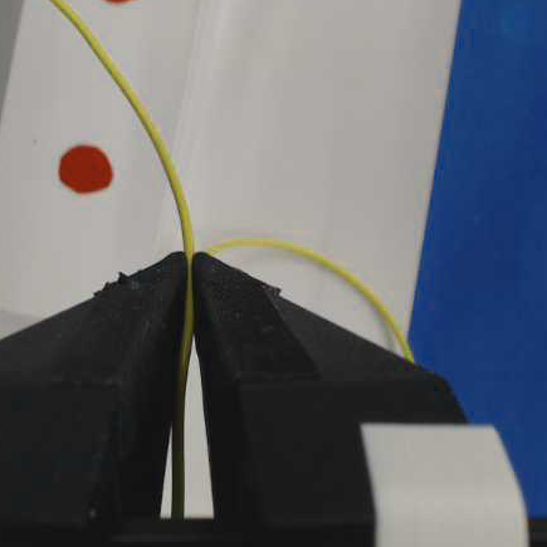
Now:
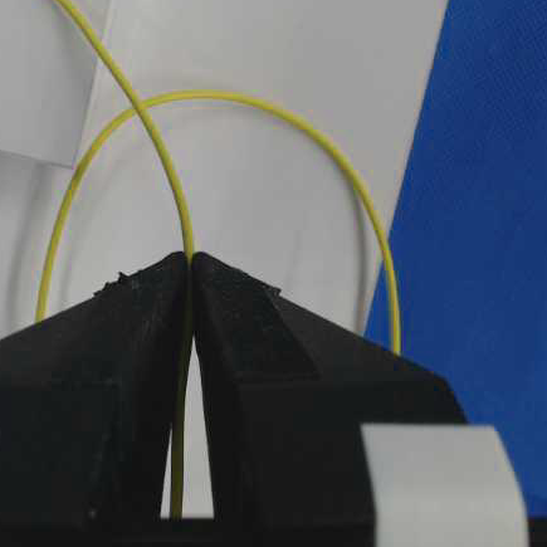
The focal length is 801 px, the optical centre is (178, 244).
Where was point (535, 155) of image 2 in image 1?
[522, 300]
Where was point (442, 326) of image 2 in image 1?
hidden
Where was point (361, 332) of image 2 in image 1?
hidden
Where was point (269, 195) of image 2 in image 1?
hidden
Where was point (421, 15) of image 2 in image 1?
[413, 192]
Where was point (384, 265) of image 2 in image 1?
hidden
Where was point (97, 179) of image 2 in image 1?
hidden
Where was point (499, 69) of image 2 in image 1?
[484, 231]
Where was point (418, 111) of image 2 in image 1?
[418, 269]
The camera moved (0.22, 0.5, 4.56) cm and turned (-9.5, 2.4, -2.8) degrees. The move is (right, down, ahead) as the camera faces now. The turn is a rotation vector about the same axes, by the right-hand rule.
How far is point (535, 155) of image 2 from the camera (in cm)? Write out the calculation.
In image 1: (522, 300)
Lens distortion: small
Without the rotation = (522, 300) rotated by (9.5, -2.4, 2.8) degrees = (483, 183)
Parallax in x = 483 - 535 = -52 px
Pixels from centre = 483 - 178 = 305 px
Depth = (focal length * move right - pixels from centre * move ahead) / parallax = (801 * 0.22 - 305 * 4.56) / (-52) = (176.22 - 1390.8) / (-52) = -1214.58 / (-52) = 23.4 cm
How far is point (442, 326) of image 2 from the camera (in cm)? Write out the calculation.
In image 1: hidden, so can't triangulate
Depth ≈ 23.9 cm
